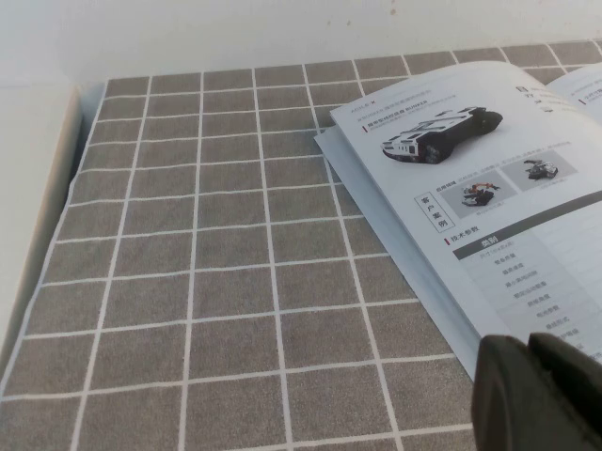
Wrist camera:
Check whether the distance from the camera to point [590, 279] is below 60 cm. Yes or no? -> yes
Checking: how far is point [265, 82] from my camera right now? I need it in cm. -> approximately 56.3 cm
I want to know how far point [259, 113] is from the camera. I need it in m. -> approximately 0.519 m
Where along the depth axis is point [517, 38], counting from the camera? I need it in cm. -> approximately 59.7 cm
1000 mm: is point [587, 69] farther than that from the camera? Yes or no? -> no
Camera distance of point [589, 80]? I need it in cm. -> approximately 50.6 cm
